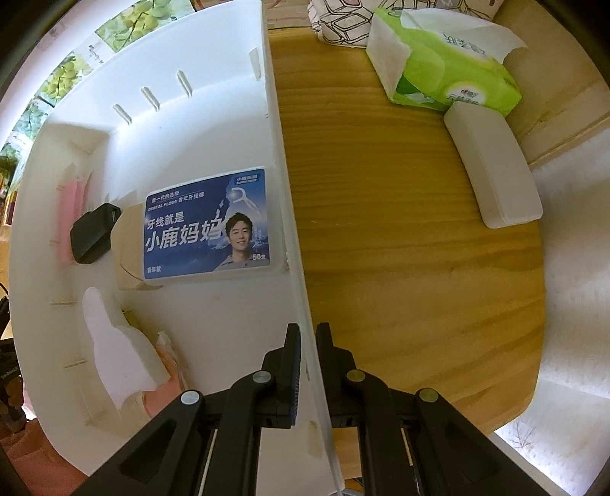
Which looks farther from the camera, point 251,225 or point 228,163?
point 228,163

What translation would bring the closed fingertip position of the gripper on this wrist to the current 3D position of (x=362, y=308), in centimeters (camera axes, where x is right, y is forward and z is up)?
(3.4, 2.1, 1.0)

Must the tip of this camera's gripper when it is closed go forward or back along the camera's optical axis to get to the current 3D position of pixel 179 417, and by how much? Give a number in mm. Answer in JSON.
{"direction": "back", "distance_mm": 75}

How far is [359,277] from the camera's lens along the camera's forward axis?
0.499ft

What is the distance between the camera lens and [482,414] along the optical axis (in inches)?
5.46

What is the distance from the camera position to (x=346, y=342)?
0.487 ft

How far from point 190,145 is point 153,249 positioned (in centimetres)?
9.9

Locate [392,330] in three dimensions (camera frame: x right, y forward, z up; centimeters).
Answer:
(5.6, 14.9, -4.2)

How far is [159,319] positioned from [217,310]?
4.9 cm

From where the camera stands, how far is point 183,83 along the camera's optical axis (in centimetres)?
14.4

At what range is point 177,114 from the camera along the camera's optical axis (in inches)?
6.30

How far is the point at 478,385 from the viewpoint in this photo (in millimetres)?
142

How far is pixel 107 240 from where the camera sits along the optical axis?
5.50 inches

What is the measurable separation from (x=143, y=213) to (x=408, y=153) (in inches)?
7.71

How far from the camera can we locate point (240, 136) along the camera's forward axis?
15.5 cm

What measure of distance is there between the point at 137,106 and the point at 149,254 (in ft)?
0.567

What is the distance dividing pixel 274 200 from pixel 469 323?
16.3 centimetres

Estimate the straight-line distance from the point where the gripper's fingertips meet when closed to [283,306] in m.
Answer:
0.026

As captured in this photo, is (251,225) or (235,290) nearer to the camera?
(251,225)

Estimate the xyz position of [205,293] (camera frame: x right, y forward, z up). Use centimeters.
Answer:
(-6.7, 14.3, -1.7)

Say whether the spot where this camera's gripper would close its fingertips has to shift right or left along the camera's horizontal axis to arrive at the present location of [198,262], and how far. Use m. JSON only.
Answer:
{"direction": "left", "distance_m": 0.059}

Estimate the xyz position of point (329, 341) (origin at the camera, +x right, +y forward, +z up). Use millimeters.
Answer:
(9, 97, -31)

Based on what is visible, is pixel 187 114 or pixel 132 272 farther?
pixel 187 114

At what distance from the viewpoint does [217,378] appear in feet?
0.460

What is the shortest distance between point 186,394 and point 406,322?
0.451 ft
